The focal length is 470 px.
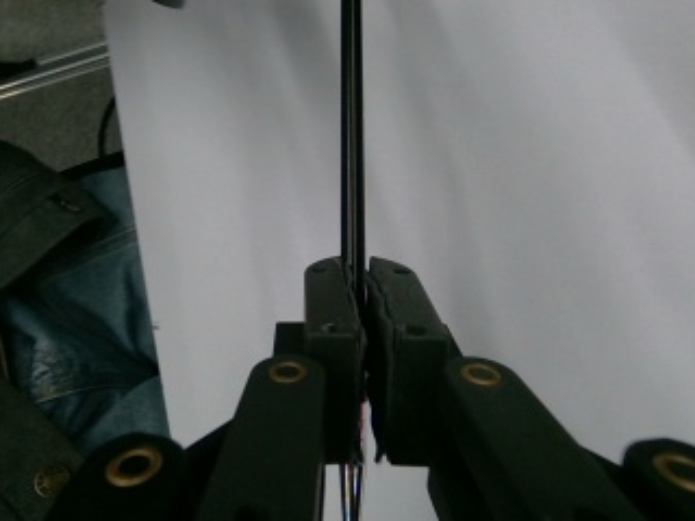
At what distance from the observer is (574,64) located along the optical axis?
0.232 m

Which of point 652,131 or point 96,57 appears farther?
point 96,57

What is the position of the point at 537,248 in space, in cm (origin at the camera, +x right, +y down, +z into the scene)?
(7.8, -0.5, 20.2)

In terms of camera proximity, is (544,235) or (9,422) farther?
(9,422)

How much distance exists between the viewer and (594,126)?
0.721ft

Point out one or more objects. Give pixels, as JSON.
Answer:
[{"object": "pen", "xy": [352, 137]}]

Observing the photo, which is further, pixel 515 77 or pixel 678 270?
pixel 515 77

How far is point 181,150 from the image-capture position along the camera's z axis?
0.230 m

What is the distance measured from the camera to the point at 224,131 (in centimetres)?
23.2

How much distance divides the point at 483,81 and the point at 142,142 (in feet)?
0.562

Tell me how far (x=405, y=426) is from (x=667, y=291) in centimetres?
16.3

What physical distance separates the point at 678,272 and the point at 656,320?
22 millimetres

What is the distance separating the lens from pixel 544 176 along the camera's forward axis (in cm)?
21.3

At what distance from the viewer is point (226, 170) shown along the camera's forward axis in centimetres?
22.4

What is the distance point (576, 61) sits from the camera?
23.3cm

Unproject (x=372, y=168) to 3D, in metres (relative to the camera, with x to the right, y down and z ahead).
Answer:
(0.011, -0.043, 0.220)

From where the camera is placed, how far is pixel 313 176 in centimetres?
22.0

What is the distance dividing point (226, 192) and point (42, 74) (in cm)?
113.2
